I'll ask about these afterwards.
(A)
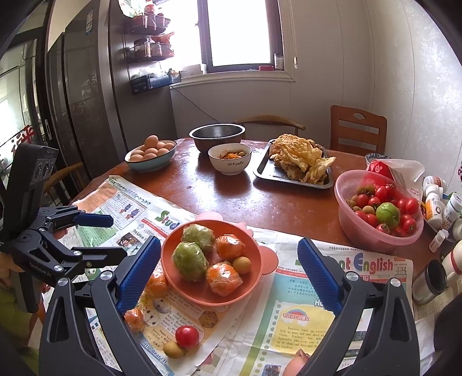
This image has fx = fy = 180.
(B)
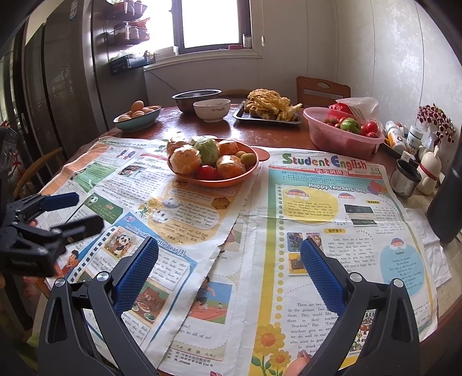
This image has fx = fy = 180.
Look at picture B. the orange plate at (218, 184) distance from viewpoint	23.5 centimetres
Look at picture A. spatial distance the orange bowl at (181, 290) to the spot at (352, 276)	19.9 centimetres
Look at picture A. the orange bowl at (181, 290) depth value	19.7 centimetres
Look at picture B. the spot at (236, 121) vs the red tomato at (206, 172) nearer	the red tomato at (206, 172)
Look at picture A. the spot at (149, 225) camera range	31.7 centimetres
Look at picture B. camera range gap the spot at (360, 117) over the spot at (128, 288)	29.2 centimetres
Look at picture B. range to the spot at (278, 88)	114.9 centimetres
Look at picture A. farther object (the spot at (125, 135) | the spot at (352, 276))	the spot at (125, 135)
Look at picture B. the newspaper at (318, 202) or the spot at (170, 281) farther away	the newspaper at (318, 202)
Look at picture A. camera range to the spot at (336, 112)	83.8 centimetres
